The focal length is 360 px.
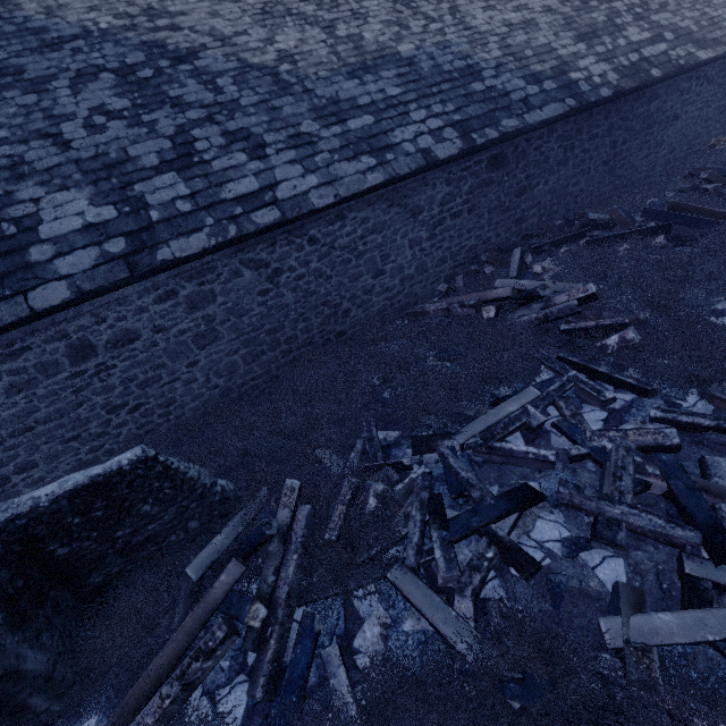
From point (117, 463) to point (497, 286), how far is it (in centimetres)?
668

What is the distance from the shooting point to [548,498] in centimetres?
392

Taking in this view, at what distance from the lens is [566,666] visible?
8.79 feet

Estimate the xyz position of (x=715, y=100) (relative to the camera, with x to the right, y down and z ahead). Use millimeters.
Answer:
(10598, -7901, 10922)

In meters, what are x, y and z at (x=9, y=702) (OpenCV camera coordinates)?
(-2.96, 2.85, 3.04)

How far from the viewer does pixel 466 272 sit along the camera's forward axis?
8.45m

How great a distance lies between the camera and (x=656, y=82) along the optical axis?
8.98m

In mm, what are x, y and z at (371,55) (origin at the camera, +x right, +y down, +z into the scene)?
(171, -6204, 7312)

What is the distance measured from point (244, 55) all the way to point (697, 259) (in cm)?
899

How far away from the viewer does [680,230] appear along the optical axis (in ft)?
26.0

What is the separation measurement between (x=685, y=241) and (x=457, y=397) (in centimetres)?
647

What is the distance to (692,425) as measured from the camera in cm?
419

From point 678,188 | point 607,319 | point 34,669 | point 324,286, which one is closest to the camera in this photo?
point 34,669

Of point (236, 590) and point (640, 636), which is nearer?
point (640, 636)

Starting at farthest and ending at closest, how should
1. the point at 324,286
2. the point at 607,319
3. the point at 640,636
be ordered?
the point at 324,286, the point at 607,319, the point at 640,636

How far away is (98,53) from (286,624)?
8.91m

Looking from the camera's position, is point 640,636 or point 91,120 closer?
point 640,636

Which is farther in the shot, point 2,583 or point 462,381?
point 462,381

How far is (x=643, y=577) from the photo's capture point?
3191mm

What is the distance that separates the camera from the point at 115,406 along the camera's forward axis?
5.71 m

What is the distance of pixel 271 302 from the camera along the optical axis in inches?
250

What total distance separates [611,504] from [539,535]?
30.1 inches

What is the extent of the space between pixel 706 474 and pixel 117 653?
5997 millimetres
